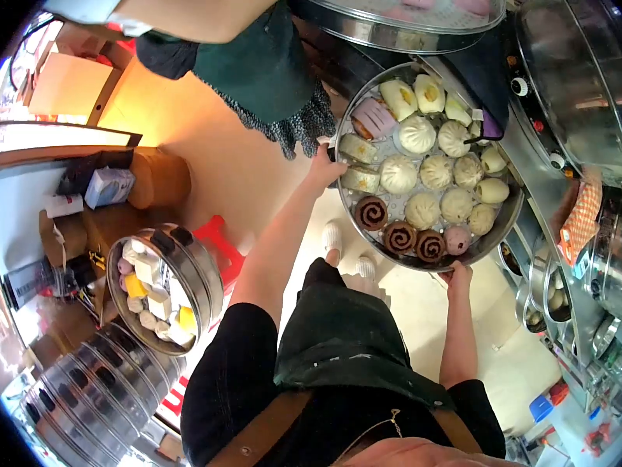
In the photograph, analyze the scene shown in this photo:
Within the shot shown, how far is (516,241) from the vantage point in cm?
69.8

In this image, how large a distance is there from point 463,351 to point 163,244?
2.945 feet

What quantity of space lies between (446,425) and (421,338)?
1.342 m

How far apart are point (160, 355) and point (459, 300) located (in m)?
1.159

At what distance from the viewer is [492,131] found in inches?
13.53

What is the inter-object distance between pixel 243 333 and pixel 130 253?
0.786 meters

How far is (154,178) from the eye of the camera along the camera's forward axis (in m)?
0.940

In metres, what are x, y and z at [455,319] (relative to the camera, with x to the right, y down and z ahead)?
(0.312, 0.188, 0.426)

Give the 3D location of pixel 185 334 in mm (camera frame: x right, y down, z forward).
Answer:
(-446, 348, 701)

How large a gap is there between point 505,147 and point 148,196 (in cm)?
135.8

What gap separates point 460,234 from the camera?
52.6cm

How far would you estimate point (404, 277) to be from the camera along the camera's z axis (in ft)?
3.879

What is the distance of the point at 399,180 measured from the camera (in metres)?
0.517

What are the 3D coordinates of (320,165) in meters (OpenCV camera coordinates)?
(0.018, -0.131, 0.448)

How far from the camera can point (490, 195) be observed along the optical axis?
48.4cm

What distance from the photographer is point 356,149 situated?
502mm

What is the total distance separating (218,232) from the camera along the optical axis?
1276mm

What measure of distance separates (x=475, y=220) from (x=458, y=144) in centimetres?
20.6
